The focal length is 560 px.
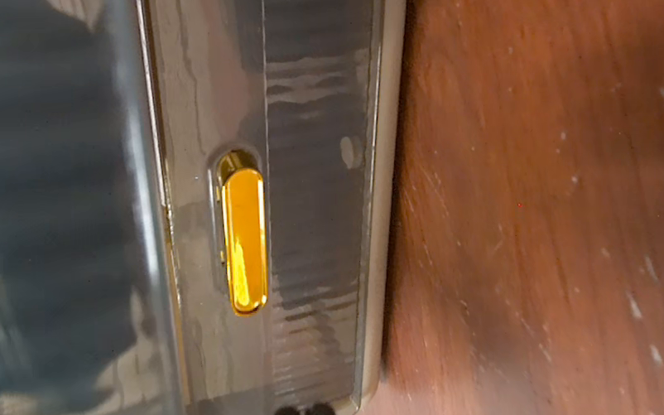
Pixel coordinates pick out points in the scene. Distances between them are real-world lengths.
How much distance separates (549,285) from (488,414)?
53 mm

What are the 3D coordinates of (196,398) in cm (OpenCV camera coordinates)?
(-4.1, 5.2, 17.4)

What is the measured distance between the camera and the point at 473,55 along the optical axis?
0.14 m

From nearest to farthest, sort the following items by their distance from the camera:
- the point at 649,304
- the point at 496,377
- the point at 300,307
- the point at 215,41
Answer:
the point at 649,304 → the point at 215,41 → the point at 496,377 → the point at 300,307

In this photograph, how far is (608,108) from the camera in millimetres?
100

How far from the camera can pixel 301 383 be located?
0.19 meters

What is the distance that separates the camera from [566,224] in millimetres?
117

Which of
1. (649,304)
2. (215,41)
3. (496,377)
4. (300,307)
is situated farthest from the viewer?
(300,307)

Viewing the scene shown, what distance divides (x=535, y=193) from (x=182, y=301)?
3.72 inches

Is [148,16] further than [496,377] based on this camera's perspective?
No

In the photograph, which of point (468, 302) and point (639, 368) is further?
point (468, 302)

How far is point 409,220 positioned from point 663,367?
0.09 m

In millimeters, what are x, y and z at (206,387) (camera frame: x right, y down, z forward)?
(-38, 49, 174)

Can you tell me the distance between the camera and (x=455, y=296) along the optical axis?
168mm

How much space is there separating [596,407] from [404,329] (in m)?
0.09

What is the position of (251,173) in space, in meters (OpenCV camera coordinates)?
(-0.022, -0.009, 0.146)

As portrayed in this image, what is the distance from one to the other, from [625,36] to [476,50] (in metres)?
0.04

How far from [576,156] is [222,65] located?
3.11 inches

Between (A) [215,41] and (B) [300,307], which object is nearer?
(A) [215,41]

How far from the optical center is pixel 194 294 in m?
0.16

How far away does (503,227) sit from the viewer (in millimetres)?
138

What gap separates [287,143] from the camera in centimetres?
14.8

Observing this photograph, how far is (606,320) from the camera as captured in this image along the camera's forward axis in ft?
0.37
